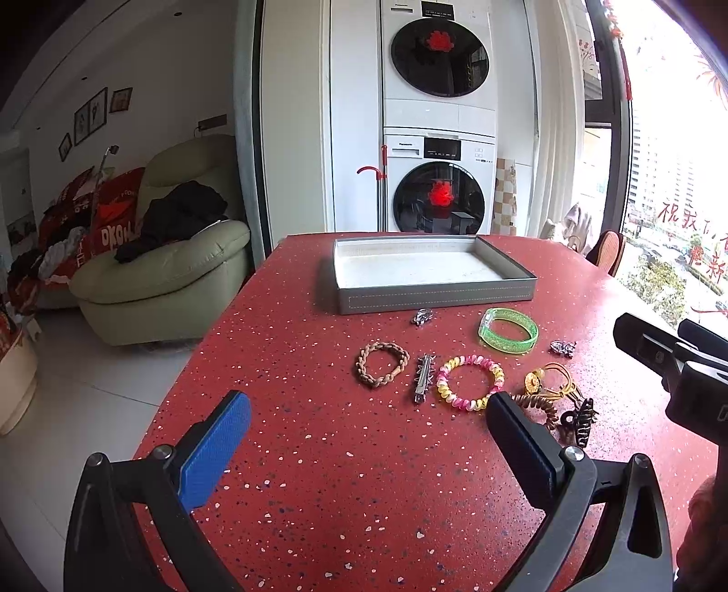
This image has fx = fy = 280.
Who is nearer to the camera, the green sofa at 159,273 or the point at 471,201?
the green sofa at 159,273
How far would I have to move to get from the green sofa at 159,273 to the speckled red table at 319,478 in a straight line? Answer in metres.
1.068m
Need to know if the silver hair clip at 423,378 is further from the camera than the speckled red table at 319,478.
yes
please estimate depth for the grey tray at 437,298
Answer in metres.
0.356m
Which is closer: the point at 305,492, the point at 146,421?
the point at 305,492
